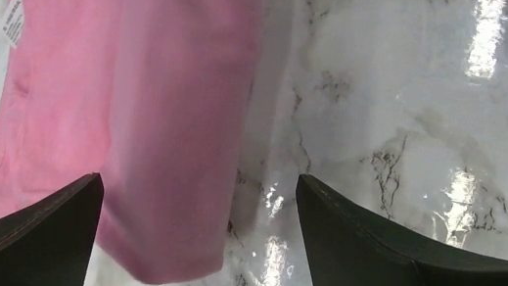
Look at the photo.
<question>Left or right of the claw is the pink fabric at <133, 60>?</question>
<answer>left</answer>
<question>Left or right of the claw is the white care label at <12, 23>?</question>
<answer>left</answer>
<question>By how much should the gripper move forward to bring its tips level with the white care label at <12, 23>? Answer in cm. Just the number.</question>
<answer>13.7</answer>
